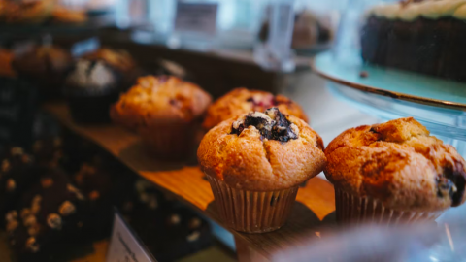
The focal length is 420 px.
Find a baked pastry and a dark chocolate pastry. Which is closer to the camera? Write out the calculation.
Baked pastry: pixel (259, 167), depth ≈ 26.4 cm
Dark chocolate pastry: pixel (91, 90), depth ≈ 48.7 cm
Comparison: 26.4 < 48.7
Answer: baked pastry
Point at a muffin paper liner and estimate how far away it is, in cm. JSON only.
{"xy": [375, 212], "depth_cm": 25.4}
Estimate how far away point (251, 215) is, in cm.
28.5
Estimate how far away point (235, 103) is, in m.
0.36
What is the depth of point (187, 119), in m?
0.39
